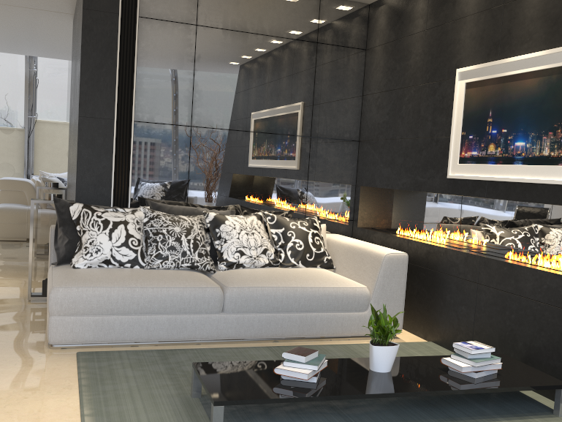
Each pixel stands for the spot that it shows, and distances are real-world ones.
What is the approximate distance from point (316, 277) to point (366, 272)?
43 centimetres

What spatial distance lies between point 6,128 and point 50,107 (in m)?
0.90

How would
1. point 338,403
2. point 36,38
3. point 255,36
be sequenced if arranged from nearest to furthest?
point 338,403 → point 255,36 → point 36,38

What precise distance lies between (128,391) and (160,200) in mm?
2504

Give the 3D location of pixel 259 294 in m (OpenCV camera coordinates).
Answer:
(-0.16, 0.60, 4.63)

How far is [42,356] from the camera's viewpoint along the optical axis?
4053 millimetres

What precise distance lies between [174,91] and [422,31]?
2.16 meters

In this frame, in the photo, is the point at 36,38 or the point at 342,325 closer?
the point at 342,325

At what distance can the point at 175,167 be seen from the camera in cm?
576

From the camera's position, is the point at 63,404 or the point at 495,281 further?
the point at 495,281

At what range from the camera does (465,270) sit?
4627 mm

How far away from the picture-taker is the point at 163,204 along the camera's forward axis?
17.8 feet

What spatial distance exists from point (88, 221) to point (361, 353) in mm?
2228

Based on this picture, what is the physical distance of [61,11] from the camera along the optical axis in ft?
24.8

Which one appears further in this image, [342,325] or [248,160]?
[248,160]

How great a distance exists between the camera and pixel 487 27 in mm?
4527

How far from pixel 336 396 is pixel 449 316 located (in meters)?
1.96

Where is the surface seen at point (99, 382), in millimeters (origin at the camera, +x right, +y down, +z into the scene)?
(-1009, 957, 3602)

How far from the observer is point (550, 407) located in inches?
143

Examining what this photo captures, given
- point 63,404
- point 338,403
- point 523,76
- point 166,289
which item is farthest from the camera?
point 166,289

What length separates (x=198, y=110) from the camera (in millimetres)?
5789

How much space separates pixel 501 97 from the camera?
433 cm

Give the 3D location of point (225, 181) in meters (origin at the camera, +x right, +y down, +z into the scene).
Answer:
(-0.50, -0.27, 5.92)
